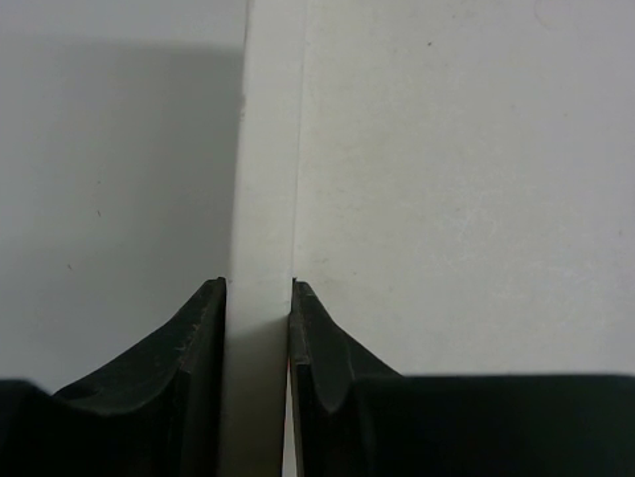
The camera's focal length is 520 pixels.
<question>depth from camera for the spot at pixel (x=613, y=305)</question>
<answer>17.1 cm</answer>
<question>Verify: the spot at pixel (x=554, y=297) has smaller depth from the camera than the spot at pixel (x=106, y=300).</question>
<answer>Yes</answer>
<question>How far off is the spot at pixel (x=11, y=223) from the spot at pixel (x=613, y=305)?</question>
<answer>38.1 cm</answer>
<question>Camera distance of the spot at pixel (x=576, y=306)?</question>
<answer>16.9 cm</answer>
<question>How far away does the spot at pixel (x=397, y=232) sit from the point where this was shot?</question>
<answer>16.2 cm</answer>
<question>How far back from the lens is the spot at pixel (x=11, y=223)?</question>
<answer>37.0 cm</answer>
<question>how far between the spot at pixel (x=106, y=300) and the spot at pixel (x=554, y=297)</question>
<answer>31.0 cm</answer>
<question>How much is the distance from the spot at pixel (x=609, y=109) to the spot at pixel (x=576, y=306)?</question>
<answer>6.6 cm</answer>
